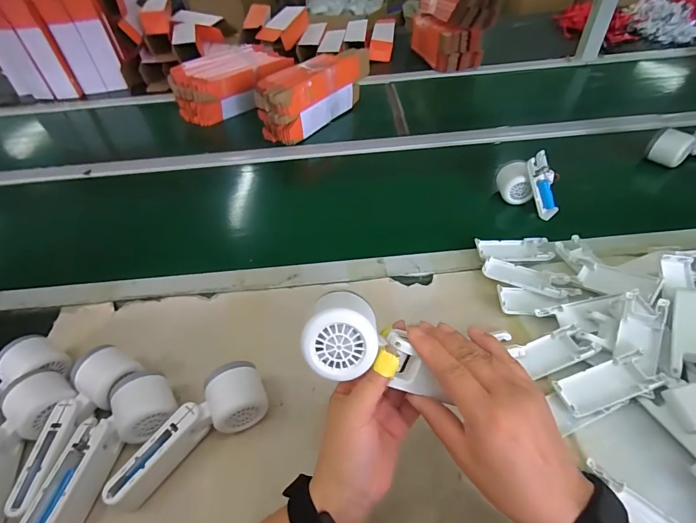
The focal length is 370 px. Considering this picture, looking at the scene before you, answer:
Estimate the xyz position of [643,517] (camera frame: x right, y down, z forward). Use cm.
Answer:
(25.9, 22.4, 33.4)

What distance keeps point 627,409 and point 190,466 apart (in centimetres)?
45.8

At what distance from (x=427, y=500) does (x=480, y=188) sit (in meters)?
0.485

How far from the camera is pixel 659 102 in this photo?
39.83 inches

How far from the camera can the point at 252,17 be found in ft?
3.328

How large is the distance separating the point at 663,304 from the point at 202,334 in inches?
21.36

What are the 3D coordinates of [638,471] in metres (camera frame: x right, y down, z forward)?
(0.283, 0.204, 0.369)

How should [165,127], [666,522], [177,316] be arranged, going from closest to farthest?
[666,522] < [177,316] < [165,127]

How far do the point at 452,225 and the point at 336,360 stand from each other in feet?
1.555

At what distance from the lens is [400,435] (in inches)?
12.41

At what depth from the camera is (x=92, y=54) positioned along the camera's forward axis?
91.5cm

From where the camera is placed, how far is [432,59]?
3.177 ft

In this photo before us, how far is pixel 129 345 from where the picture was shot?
477 millimetres

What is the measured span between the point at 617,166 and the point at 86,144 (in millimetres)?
1366

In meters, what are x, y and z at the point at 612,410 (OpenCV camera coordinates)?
(0.270, 0.152, 0.386)

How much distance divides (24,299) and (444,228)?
0.677m

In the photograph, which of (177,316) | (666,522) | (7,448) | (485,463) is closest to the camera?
(485,463)

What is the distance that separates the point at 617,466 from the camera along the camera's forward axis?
37.3 centimetres

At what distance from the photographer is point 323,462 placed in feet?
0.924

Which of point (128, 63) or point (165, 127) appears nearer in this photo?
point (128, 63)

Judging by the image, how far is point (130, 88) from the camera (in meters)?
0.994

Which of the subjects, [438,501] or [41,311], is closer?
[438,501]
